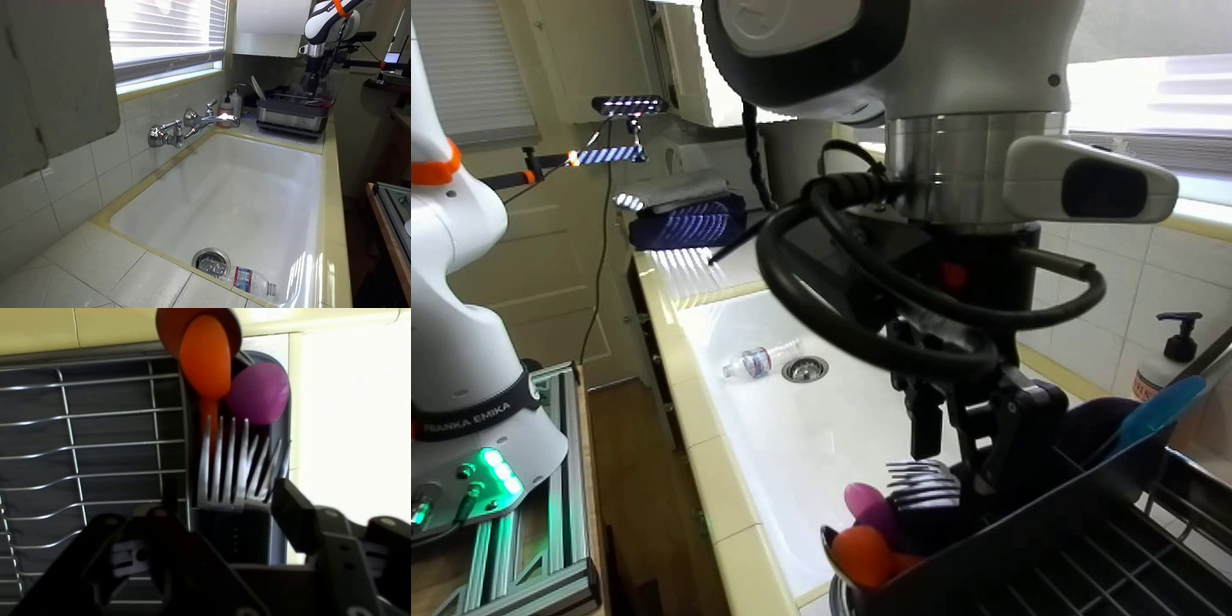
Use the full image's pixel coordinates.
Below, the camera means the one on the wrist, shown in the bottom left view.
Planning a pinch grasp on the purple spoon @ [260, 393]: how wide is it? roughly 3.2 cm
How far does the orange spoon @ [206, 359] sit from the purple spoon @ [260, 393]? roughly 3.4 cm
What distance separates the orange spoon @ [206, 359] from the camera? roughly 16.2 cm
